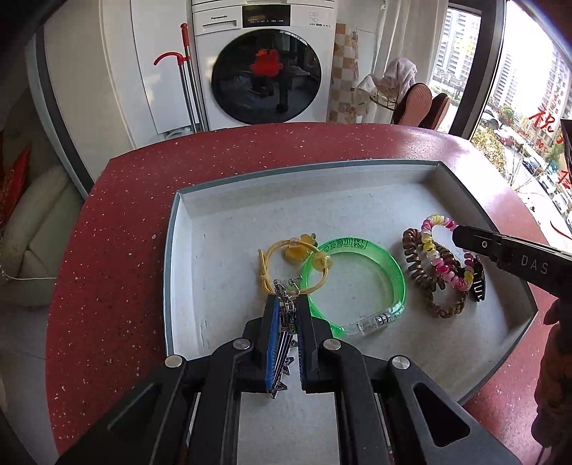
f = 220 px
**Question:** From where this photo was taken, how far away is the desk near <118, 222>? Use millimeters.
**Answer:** Approx. 192 millimeters

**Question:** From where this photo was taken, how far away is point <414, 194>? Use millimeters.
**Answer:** Approx. 214 millimeters

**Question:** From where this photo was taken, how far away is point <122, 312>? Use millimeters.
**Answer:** Approx. 137 millimeters

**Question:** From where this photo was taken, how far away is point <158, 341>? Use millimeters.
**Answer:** Approx. 128 millimeters

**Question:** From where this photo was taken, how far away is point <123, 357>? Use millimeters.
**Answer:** Approx. 117 millimeters

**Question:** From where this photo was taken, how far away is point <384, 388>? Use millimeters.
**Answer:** Approx. 61 millimeters

